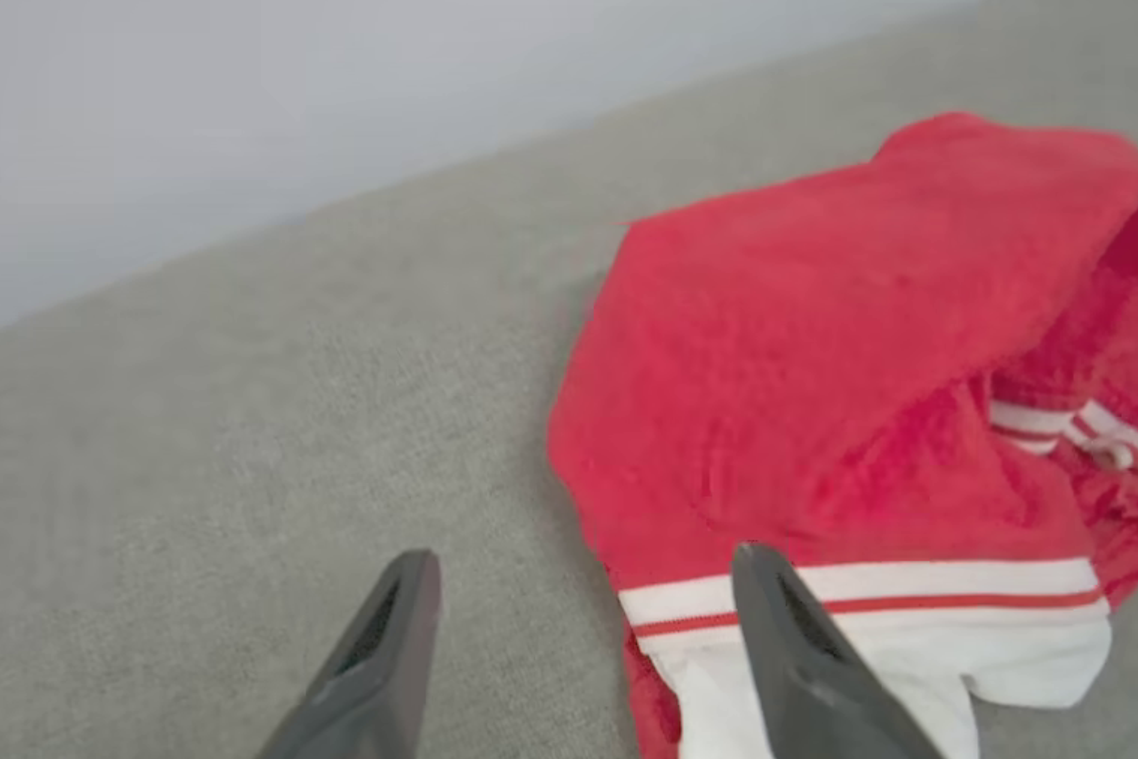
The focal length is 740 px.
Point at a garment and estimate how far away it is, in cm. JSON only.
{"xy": [835, 371], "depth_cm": 20.3}
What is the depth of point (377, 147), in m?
0.471
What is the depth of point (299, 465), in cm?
27.1
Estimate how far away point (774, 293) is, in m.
0.216
